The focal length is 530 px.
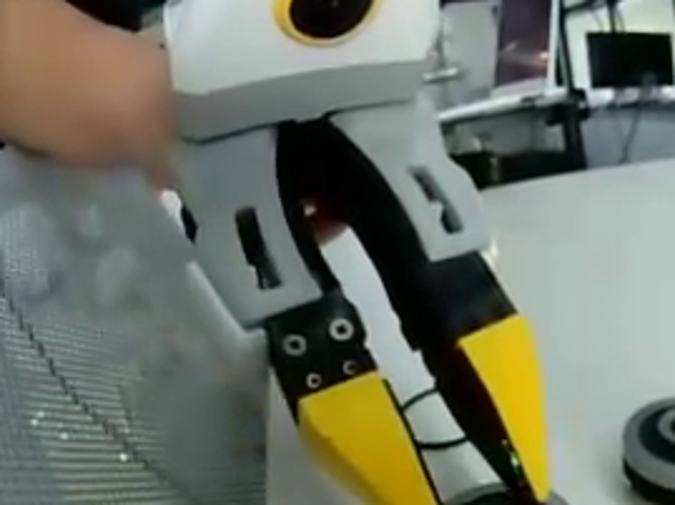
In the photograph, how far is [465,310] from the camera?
0.131 meters

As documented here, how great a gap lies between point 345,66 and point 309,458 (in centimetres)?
14.4

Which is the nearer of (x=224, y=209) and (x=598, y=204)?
(x=224, y=209)

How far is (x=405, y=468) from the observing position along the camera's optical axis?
0.361 ft

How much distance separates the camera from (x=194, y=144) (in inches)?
5.63

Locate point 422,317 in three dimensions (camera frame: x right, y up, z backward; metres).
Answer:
(0.022, -0.017, -0.138)

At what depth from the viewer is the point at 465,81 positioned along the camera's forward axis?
11.091 ft

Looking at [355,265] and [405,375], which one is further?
[355,265]

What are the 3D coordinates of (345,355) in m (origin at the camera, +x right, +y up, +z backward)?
(0.001, -0.024, -0.122)

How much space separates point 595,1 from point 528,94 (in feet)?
12.043

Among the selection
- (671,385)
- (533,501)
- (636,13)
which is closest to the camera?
(533,501)

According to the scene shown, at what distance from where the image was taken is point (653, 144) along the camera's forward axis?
184.5 centimetres

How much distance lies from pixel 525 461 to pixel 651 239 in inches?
11.83

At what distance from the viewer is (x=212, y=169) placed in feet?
0.463

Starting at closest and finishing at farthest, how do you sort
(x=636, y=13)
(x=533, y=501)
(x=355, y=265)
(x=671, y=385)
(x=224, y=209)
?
(x=533, y=501) < (x=224, y=209) < (x=671, y=385) < (x=355, y=265) < (x=636, y=13)

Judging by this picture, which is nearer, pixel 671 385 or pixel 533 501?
pixel 533 501

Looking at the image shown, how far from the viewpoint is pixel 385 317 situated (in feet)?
1.046

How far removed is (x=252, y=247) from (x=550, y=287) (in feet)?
0.719

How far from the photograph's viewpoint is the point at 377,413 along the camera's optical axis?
0.378 feet

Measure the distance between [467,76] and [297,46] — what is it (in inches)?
139.76

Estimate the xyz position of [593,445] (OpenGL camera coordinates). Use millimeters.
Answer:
(85, -66, -156)

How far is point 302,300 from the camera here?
0.422 feet

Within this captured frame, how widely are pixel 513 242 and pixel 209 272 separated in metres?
0.324
